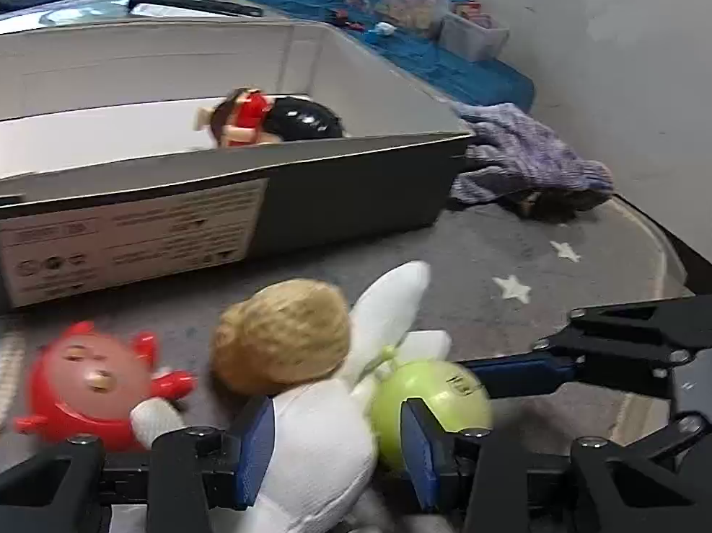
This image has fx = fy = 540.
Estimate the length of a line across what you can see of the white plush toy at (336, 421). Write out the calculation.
Real size ≈ 3.6 cm
Endpoints: (286, 391), (375, 445)
Apparent size = sqrt((375 - 286)^2 + (445 - 391)^2) = 104 px
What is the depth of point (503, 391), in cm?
21.4
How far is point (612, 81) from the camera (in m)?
1.658
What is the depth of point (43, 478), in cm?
8.0
